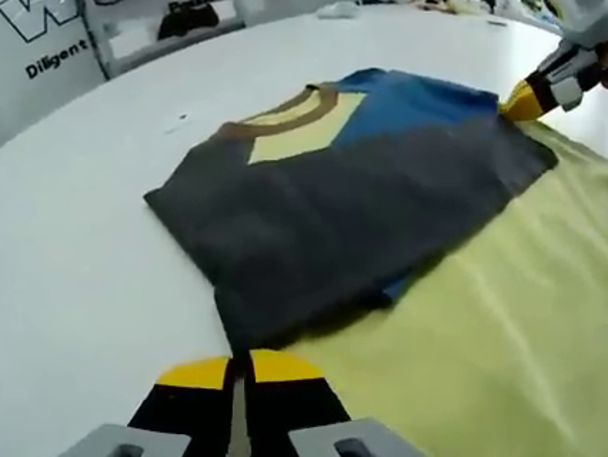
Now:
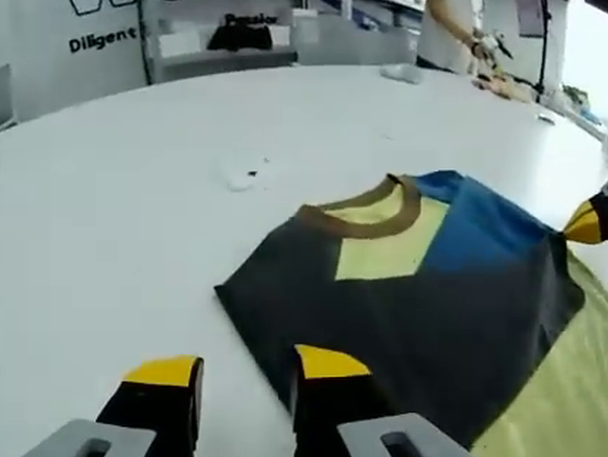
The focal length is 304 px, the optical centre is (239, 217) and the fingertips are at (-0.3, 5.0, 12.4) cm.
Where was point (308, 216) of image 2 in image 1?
[227, 129]
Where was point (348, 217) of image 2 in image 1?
[263, 122]
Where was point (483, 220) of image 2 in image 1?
[405, 98]
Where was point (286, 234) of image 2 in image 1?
[204, 147]
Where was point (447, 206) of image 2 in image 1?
[365, 94]
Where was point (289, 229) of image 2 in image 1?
[207, 143]
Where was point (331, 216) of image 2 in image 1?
[247, 124]
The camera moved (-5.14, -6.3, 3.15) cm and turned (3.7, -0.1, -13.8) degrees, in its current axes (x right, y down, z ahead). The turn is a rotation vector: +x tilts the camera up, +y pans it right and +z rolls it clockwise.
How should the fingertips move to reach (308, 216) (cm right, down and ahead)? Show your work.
Match in image 1: (227, 129)
Lens distortion: small
With the camera's turn undone = (227, 129) rotated by (-3.7, 0.1, 13.8) degrees = (246, 149)
Disparity in y = 149 - 216 = -67 px
Pixels from centre = 149 - 217 = -68 px
Depth = (focal length * move down - pixels from centre * move ahead) / disparity = (304 * (-6.3) - (-68) * 3.15) / (-67) = (-1915.2 - (-214.2)) / (-67) = -1701 / (-67) = 25.4 cm
Right of the camera = (x - centre x) * depth / focal length = (308 - 239) * 25.4 / 304 = 5.8 cm
Down from the camera = (y - centre y) * depth / focal length = (216 - 217) * 25.4 / 304 = -0.1 cm
From the fingertips = (right, down, depth) - fingertips = (5.8, -0.1, 25.4) - (-0.3, 5.0, 12.4) = (6.1, -5.1, 13.0) cm
Between the fingers? no
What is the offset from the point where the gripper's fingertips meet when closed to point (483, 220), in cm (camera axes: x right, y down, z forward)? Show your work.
Match in image 1: (405, 98)
Lens distortion: too large to triangulate
Estimated depth ≈ 22.9 cm
Right of the camera ≈ 24.1 cm
Down from the camera ≈ 0.3 cm
From the fingertips = (right, down, depth) - fingertips = (24.1, 0.3, 22.9) - (-0.3, 5.0, 12.4) = (24.4, -4.7, 10.5) cm
Between the fingers? no
